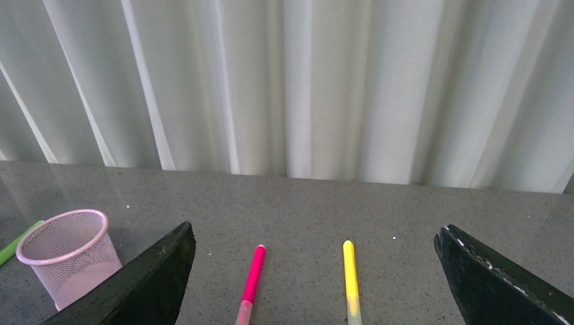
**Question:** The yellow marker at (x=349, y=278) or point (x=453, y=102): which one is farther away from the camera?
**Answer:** point (x=453, y=102)

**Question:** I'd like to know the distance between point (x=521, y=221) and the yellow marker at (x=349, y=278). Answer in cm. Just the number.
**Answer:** 37

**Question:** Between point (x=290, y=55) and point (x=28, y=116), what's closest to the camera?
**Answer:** point (x=290, y=55)

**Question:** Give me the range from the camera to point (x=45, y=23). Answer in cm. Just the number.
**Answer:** 60

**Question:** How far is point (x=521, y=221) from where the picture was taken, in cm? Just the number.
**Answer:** 55

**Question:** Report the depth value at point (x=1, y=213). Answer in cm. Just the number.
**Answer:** 60

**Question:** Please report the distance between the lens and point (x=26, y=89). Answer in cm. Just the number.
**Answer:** 67

